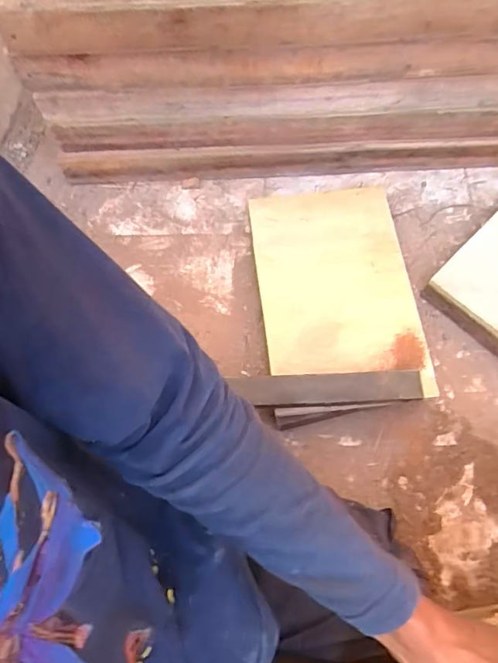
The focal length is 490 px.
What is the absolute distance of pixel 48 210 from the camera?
24.1 cm

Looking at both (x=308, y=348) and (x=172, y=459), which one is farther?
(x=308, y=348)

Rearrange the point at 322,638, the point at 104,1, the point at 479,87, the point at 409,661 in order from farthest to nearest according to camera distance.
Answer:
the point at 479,87, the point at 104,1, the point at 322,638, the point at 409,661

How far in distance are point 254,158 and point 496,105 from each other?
1.412 feet

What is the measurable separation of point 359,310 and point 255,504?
1.777 feet

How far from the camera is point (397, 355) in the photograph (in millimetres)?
775

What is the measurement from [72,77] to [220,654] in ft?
2.676

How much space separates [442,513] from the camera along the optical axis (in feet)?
2.424

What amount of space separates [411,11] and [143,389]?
26.31 inches

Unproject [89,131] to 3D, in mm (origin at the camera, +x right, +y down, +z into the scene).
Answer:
(-294, -368, 902)

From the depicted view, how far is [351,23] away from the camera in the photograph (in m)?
0.681

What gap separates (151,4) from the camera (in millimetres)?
672

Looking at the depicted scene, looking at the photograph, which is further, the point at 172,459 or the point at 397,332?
the point at 397,332

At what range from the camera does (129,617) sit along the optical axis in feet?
1.124

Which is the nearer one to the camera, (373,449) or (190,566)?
(190,566)

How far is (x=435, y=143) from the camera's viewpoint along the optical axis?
0.901 m

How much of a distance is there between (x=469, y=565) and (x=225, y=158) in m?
0.809

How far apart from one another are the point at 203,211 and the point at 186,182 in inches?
2.62

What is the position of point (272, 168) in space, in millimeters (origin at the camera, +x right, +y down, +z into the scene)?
(47, -325, 974)

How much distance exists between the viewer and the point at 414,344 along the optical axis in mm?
779

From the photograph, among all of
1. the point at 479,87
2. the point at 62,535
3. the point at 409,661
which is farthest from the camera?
the point at 479,87

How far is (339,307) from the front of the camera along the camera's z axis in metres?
0.812

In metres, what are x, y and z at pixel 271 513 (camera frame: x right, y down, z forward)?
(0.015, 0.120, 0.322)
